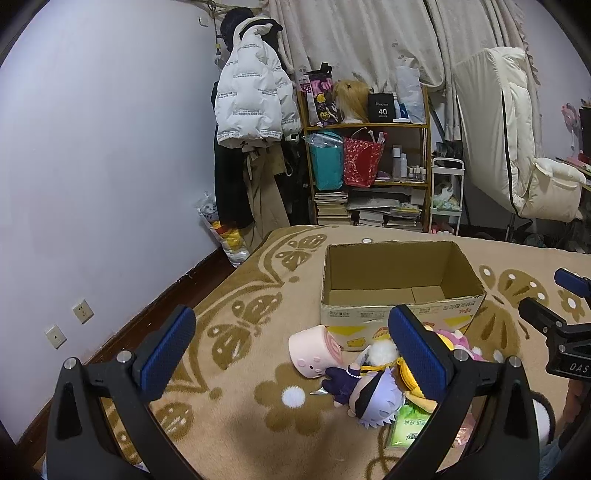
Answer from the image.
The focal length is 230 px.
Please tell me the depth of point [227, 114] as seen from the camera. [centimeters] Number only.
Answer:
83.2
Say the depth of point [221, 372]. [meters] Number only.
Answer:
0.317
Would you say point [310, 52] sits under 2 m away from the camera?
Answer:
Yes.
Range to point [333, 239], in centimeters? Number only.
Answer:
65.4
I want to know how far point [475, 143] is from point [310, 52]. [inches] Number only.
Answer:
42.6
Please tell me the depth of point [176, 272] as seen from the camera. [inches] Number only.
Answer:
46.0
